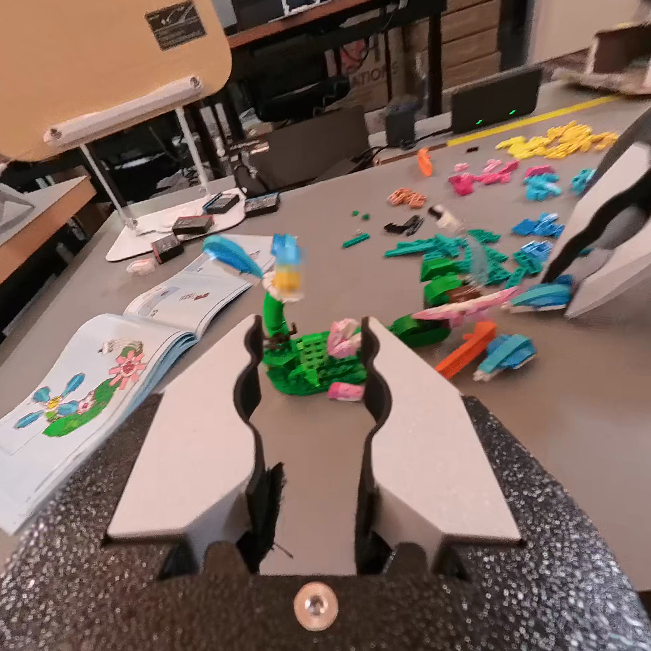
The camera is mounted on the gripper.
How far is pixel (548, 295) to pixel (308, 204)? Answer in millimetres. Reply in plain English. The segment joining pixel (548, 295) and pixel (308, 204) has a length of 362 mm.
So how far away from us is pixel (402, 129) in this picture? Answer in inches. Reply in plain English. In this image, the depth of pixel (402, 129) is roughly 24.8 in.
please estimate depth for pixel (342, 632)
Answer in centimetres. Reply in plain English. The distance from the camera to pixel (342, 632) is 4.4 cm.
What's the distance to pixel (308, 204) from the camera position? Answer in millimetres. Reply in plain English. The distance from the camera to pixel (308, 204) is 542 mm.
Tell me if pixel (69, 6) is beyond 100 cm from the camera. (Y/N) N.
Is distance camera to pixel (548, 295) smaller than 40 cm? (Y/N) Y.
